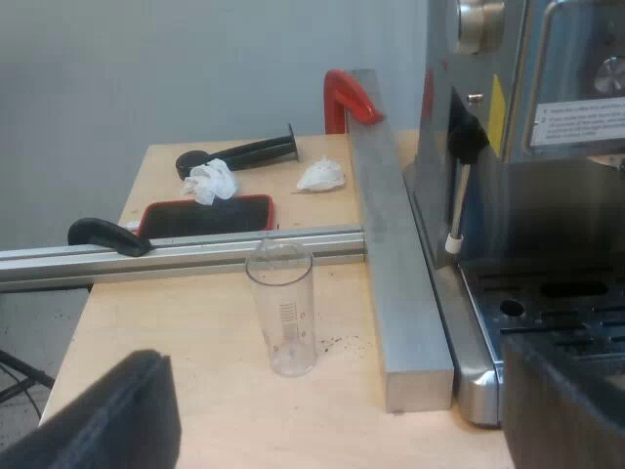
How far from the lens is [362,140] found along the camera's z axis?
2.316 feet

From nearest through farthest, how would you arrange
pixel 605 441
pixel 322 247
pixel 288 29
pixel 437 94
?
pixel 605 441 → pixel 437 94 → pixel 322 247 → pixel 288 29

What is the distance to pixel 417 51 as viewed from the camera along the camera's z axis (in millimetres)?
1099

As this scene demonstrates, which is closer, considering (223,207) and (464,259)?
(464,259)

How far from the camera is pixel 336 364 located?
0.507 m

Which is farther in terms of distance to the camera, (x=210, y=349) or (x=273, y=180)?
(x=273, y=180)

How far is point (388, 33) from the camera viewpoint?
107.9 centimetres

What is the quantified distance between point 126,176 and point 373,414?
0.997m

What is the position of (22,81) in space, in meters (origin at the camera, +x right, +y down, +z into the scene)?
(-0.573, -0.323, 1.149)

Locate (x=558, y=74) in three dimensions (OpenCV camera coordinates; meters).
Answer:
(0.119, -0.087, 0.298)

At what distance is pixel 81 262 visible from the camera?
59.8 centimetres

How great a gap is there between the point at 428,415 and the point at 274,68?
83.1 cm

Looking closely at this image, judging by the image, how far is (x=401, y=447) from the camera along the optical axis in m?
0.444

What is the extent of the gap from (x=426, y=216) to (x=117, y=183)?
93.8 cm

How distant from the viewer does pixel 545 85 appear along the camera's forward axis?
11.90 inches

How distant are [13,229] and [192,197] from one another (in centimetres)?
84.7

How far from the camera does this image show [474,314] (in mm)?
471

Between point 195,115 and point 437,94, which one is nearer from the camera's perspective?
point 437,94

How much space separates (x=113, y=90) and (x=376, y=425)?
946 mm

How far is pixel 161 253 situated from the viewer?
60.1 cm

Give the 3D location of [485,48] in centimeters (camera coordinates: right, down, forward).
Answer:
(9.8, -11.9, 35.3)

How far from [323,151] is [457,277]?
1.094 ft

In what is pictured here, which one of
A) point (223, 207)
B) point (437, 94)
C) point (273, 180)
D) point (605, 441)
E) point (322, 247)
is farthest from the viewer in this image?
point (273, 180)
